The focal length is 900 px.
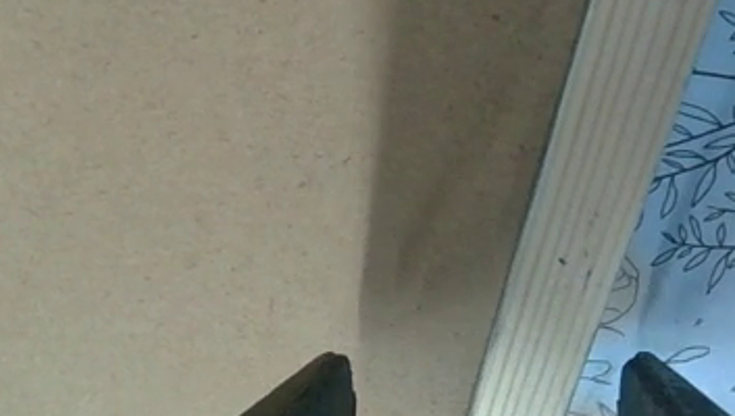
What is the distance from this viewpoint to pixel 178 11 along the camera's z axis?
14.8cm

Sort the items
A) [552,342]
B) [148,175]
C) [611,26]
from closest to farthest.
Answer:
[611,26], [552,342], [148,175]

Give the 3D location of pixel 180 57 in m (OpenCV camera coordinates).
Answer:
(-0.029, -0.024, 0.151)

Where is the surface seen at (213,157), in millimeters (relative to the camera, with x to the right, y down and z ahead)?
(-25, -8, 157)

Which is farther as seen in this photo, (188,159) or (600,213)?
(188,159)

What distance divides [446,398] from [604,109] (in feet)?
0.210

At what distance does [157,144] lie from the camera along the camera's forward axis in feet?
0.527

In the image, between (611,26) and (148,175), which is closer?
(611,26)

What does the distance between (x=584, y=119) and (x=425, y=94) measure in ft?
0.084

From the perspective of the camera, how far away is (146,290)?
177 mm

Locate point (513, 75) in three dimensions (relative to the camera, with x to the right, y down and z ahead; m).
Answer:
(0.022, -0.019, 0.131)

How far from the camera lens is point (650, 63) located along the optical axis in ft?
0.383

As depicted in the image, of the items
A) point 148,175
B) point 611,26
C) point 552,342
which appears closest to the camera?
point 611,26

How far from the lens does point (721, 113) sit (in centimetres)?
13.0

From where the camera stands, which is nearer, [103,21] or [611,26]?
[611,26]

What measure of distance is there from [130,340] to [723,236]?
11.5 centimetres

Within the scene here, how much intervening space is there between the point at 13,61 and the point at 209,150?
0.125 feet

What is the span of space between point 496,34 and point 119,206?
0.079m

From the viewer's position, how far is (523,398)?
147mm

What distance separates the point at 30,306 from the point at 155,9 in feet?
0.245

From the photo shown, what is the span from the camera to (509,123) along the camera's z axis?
135 mm

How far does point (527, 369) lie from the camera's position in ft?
0.473

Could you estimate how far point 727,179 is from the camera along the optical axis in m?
0.134
